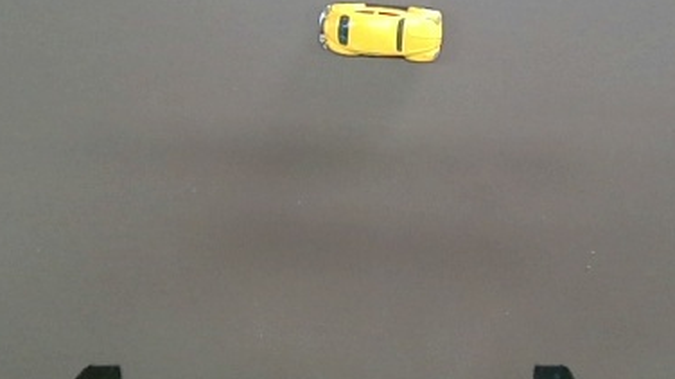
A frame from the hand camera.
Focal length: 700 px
Tell me if the yellow beetle car @ (x=354, y=29) is wider than 0.93 inches.
(A) No
(B) Yes
Answer: (B) Yes
Estimate the physical length of the yellow beetle car @ (x=354, y=29) from the picture.
(A) 4 inches
(B) 2 inches
(C) 1 inch
Answer: (A) 4 inches
